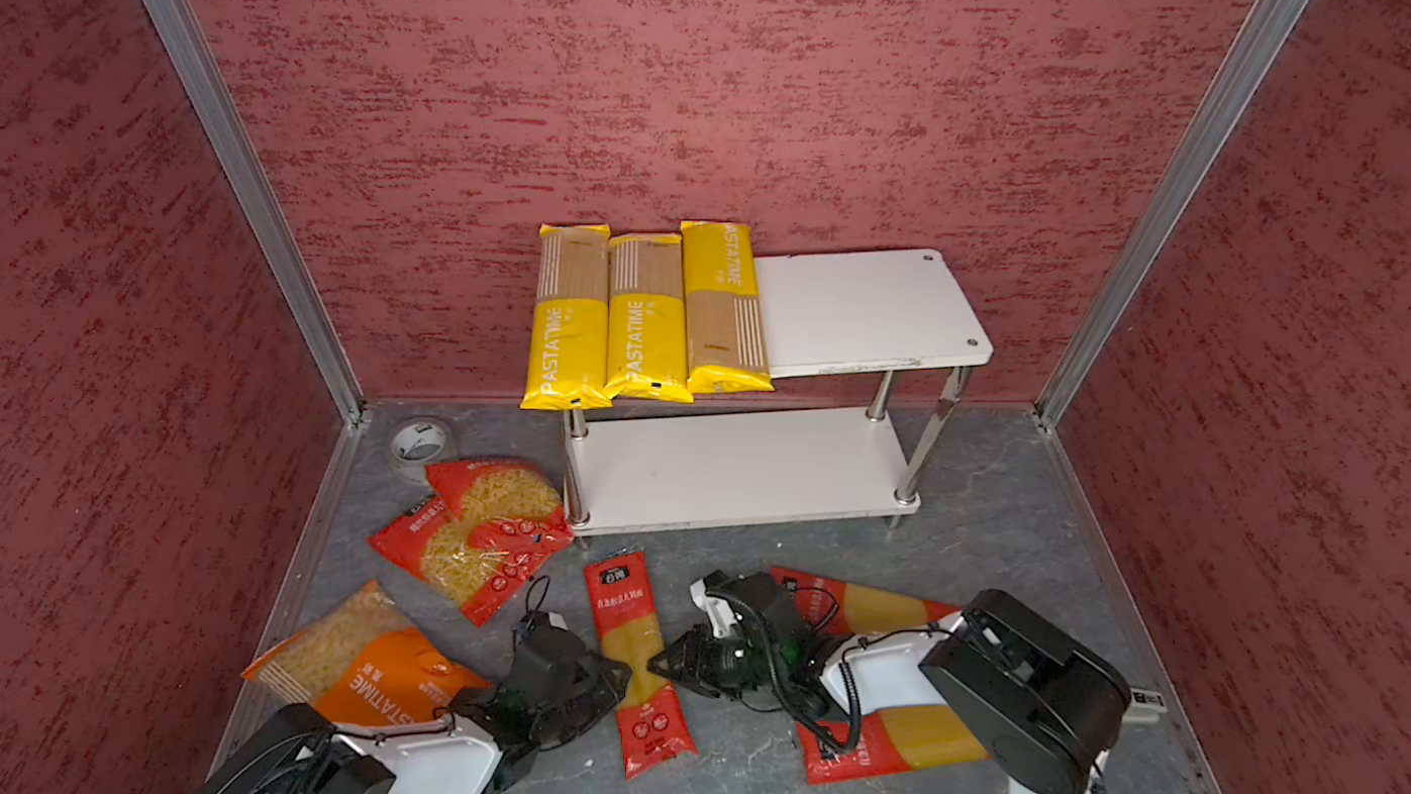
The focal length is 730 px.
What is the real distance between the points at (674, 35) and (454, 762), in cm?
77.2
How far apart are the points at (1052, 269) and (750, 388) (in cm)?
61.4
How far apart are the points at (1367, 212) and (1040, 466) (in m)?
0.529
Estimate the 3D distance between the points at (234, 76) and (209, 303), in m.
0.268
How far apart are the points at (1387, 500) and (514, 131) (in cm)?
99.5
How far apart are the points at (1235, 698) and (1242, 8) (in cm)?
78.6
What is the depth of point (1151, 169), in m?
0.954
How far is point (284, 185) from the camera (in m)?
0.969
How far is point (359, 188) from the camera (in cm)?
97.1
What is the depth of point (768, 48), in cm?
82.5
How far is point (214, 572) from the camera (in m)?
0.906
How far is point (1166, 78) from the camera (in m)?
0.864
